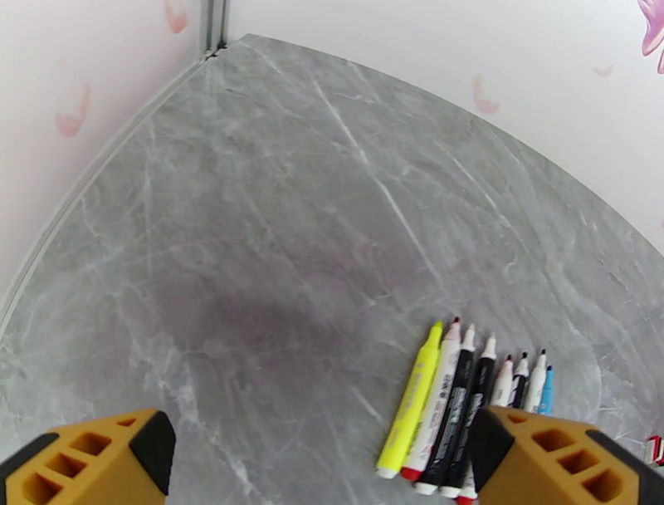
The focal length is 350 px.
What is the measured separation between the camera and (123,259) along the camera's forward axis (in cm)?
23.1

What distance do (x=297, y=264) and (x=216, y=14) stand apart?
393mm

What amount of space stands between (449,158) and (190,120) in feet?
0.938

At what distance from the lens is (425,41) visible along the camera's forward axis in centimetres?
37.2

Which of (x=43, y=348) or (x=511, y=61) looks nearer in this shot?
(x=43, y=348)

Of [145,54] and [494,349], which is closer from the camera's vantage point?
[494,349]

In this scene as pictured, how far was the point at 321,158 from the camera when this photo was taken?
321mm

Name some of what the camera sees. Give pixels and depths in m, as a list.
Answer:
- tabletop (290, 208): 0.286 m

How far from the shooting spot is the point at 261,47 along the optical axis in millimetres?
409

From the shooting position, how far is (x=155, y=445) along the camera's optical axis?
7.7 centimetres

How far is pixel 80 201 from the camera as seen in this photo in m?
0.244

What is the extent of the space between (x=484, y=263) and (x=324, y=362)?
0.593 feet

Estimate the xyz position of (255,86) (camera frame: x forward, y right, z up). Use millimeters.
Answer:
(358, -79, 201)

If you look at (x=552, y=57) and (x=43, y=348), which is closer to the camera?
(x=43, y=348)

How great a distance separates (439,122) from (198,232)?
0.323 m

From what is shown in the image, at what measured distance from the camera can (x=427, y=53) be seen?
38.7cm

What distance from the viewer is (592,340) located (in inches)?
11.56

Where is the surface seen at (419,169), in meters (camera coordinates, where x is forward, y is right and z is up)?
(0.345, 0.100, 0.096)
